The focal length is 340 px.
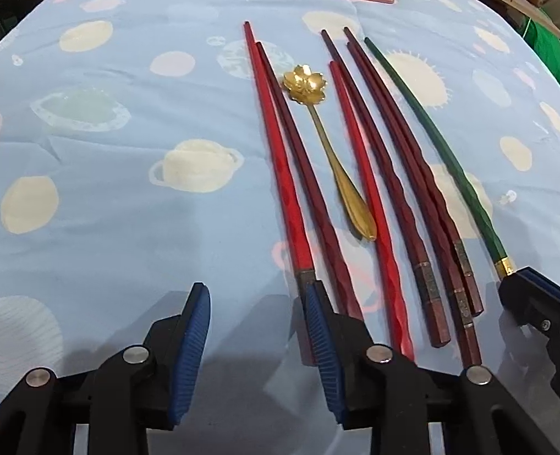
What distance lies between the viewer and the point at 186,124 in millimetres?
171

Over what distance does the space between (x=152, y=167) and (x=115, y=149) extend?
0.024m

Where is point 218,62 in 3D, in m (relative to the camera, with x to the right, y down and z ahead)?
(-0.039, -0.108, 0.201)

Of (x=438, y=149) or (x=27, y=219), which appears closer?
(x=27, y=219)

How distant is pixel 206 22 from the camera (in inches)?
8.86

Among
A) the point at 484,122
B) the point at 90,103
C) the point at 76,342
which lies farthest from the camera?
the point at 484,122

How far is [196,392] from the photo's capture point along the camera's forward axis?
0.370 feet

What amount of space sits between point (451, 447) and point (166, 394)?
69 mm

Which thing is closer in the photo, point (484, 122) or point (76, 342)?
point (76, 342)

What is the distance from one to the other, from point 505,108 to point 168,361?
1.025 ft

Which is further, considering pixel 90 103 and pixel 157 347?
pixel 90 103

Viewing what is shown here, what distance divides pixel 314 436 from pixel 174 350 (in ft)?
0.230

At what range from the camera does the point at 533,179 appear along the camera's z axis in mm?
202

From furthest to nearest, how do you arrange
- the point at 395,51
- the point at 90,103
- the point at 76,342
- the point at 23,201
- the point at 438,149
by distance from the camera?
the point at 395,51
the point at 438,149
the point at 90,103
the point at 23,201
the point at 76,342

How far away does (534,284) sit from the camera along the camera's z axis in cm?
12.9

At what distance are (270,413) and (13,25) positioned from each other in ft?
2.304

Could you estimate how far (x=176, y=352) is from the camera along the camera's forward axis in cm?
7.9

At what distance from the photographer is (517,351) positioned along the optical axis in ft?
0.454

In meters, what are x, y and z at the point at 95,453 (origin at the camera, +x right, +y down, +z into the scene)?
(-0.032, 0.043, 0.045)

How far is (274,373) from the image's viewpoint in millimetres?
121

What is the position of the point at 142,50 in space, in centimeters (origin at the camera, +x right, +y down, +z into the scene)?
(-9.5, -12.3, 19.8)

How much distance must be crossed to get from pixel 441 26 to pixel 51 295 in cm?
41.8

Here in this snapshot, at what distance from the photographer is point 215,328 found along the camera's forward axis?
0.126 metres
